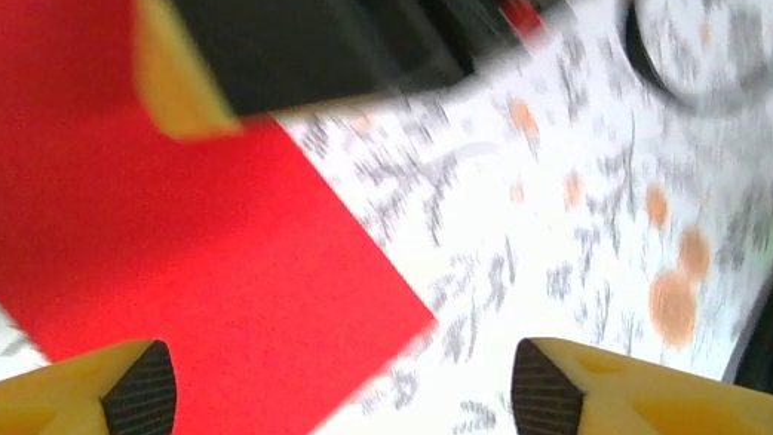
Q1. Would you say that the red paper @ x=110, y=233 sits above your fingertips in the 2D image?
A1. Yep.

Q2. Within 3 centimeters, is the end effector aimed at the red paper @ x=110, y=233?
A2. nope

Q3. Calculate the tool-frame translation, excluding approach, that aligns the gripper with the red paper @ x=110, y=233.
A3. To line the gripper up with the red paper @ x=110, y=233 in its own frame, it should move 7.2 centimeters left and 3.1 centimeters down.

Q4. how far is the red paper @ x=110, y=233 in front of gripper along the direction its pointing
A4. Counting only the direction the gripper points, the red paper @ x=110, y=233 is ahead of the jaw tips by 8.4 centimeters.

